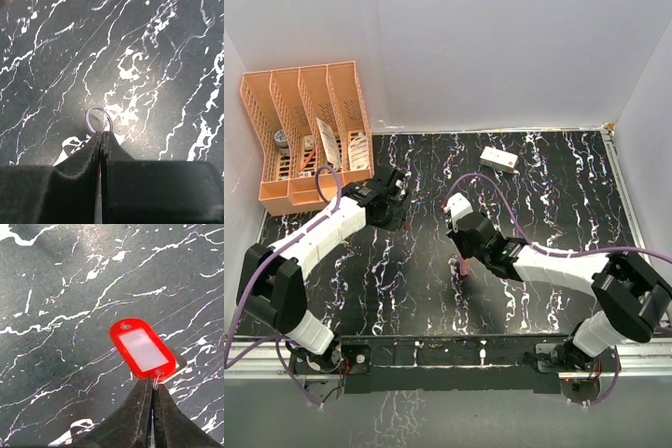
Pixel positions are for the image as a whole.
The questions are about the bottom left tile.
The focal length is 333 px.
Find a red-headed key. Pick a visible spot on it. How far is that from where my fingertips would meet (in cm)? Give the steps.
Where the fingertips would meet: pixel (152, 387), depth ≈ 14.9 cm
Red-headed key: pixel (141, 347), depth ≈ 16.0 cm
Forward = object depth - fingertip depth = 16.0 - 14.9 = 1.1 cm
Right of the fingertips ≈ -0.5 cm
Down from the fingertips ≈ -1.8 cm
Distance = √(forward² + right² + down²) = √(1.1² + (-0.5)² + (-1.8)²) = 2.2 cm
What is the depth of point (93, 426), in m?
0.315
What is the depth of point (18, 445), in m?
0.287
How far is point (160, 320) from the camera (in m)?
0.273
